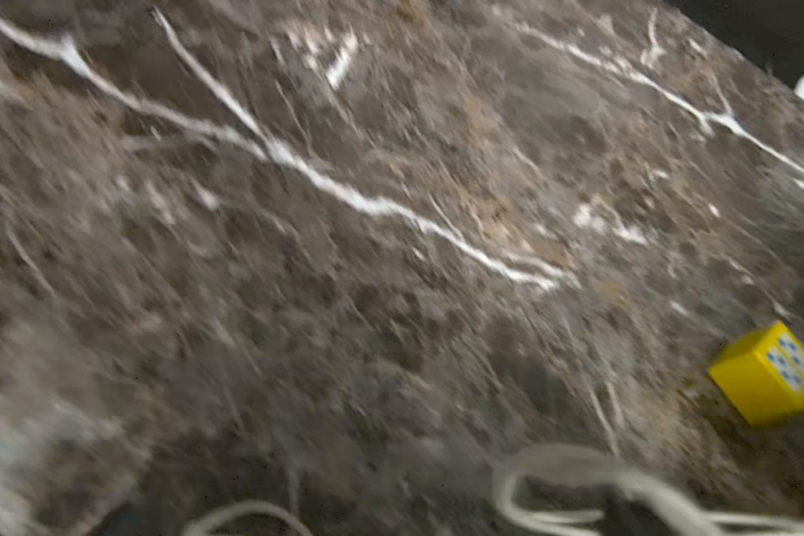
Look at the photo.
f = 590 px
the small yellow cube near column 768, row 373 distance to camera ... 26.0 cm
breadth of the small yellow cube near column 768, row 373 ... 3.9 cm
